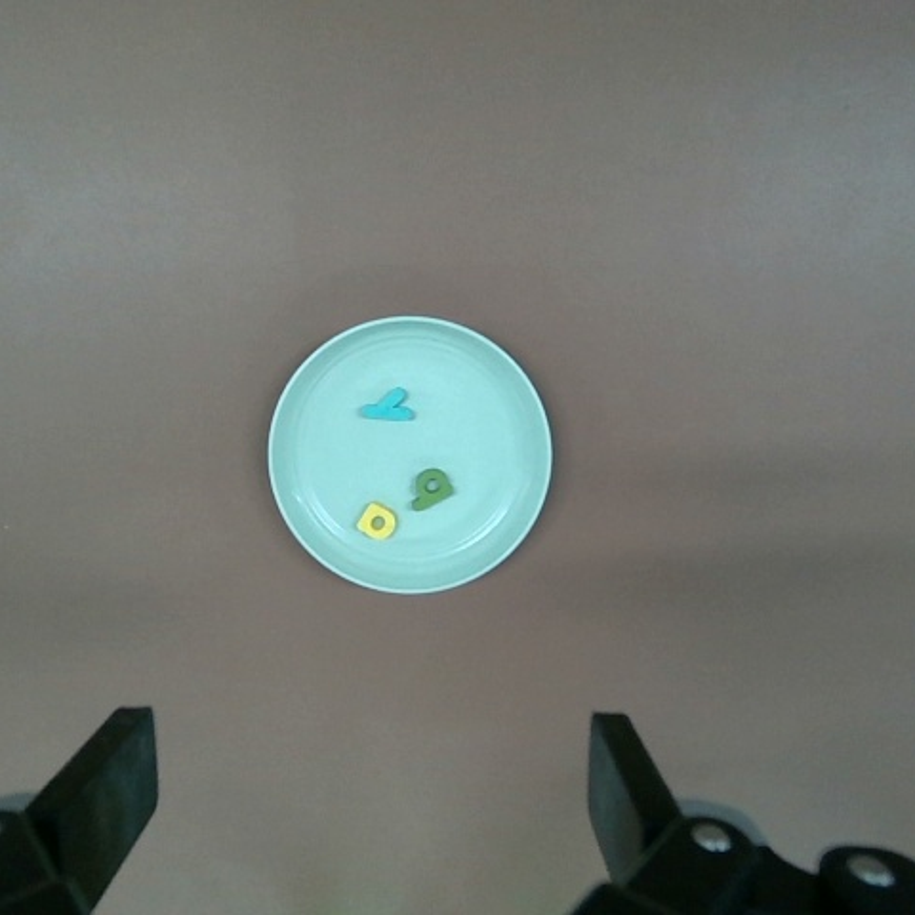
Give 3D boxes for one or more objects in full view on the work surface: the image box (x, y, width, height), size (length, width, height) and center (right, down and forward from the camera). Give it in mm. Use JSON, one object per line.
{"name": "light blue plate", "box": [269, 316, 284, 277], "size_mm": [194, 193, 20], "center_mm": [-34, 0, 531]}

